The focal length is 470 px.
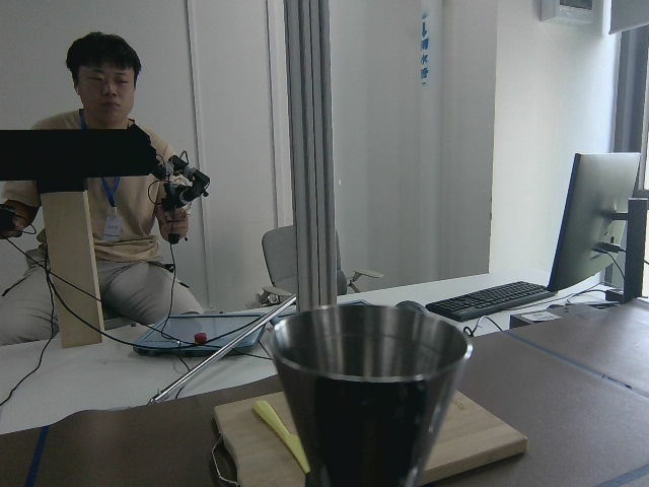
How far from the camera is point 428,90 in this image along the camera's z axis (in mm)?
2646

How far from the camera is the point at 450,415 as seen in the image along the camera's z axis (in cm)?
61.2

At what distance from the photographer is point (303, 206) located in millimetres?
716

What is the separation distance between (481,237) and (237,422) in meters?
2.201

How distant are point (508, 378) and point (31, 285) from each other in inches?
53.44

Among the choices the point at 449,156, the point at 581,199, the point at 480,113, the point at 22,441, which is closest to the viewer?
the point at 22,441

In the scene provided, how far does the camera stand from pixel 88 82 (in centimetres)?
140.5

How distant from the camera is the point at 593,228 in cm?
115.1

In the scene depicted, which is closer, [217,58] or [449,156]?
[217,58]

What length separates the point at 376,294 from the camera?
5.180 ft

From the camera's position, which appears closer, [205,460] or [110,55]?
[205,460]

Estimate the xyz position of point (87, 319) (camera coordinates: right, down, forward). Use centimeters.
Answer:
(-60.4, 18.6, 120.0)

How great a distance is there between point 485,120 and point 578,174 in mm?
1564

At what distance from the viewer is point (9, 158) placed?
108.9 centimetres

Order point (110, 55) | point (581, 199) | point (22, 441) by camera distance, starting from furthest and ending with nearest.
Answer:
point (110, 55) → point (581, 199) → point (22, 441)

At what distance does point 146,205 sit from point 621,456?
1.546 metres

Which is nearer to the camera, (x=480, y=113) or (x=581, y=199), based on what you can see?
(x=581, y=199)

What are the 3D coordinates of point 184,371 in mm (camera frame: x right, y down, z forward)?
(-312, 278, 1044)

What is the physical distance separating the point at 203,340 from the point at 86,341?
0.338 metres

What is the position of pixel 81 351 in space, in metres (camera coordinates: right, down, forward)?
(-0.605, 0.262, 1.171)

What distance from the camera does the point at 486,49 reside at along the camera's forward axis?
7.859ft

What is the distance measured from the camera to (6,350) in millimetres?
1185

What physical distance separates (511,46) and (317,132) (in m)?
2.112
